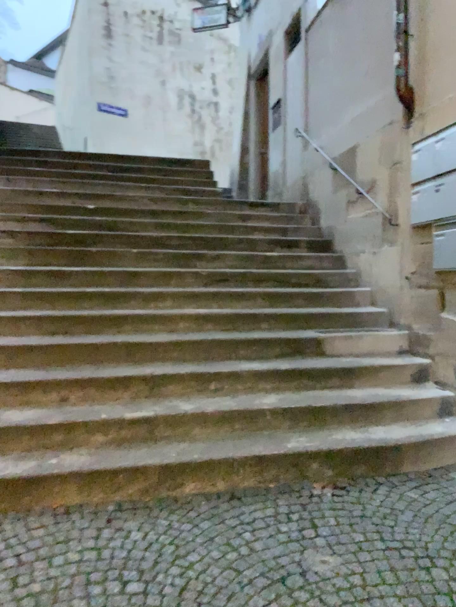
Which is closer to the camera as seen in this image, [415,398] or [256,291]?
[415,398]

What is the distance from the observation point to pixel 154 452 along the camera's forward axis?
103 inches

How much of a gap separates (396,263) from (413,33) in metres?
1.69

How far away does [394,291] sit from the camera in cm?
406

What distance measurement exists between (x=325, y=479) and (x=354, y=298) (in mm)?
2011

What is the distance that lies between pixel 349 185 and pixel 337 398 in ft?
8.16

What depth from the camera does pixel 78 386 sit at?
3.02 meters

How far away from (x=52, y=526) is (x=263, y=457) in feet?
3.64

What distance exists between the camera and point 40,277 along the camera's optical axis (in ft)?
13.2

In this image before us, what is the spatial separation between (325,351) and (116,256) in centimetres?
201

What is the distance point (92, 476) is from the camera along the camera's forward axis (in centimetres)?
256

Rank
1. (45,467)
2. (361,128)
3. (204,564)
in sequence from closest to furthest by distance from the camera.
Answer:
(204,564), (45,467), (361,128)

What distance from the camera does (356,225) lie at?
4668mm

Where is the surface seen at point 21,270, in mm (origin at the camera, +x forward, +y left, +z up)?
(4066, 1642, 212)

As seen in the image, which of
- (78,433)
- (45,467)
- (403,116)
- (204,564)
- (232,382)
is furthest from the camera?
(403,116)

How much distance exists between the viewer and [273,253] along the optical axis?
489cm

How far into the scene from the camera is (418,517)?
92.8 inches

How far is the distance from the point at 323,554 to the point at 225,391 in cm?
124

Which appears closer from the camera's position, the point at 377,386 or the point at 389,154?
the point at 377,386

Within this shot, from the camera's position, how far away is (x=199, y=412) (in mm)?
2951

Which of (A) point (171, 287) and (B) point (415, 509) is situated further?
(A) point (171, 287)

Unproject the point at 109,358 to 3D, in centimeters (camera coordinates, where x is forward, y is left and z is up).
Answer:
(326, 75, -39)

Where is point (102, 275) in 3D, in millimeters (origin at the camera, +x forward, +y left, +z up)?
(4188, 1027, 180)
